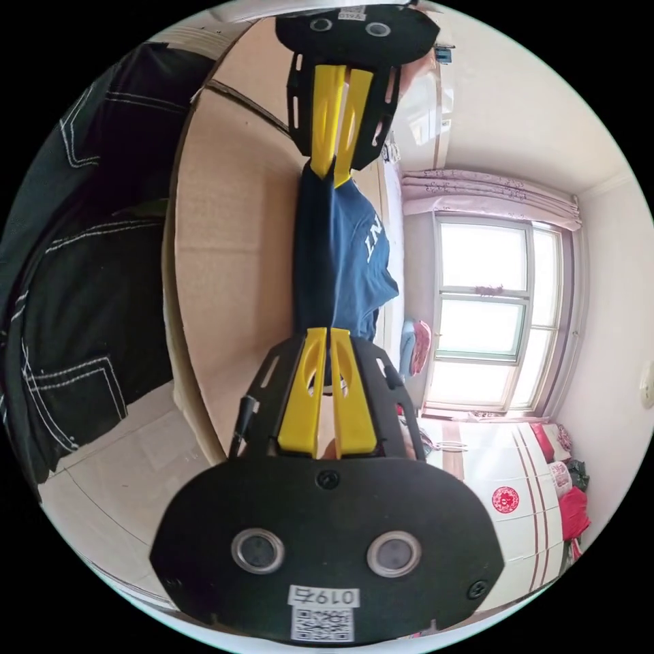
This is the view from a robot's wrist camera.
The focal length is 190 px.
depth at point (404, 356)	260.2 cm
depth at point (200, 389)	15.9 cm
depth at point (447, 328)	317.4 cm
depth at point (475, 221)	250.4 cm
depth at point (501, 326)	271.1 cm
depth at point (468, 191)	206.4 cm
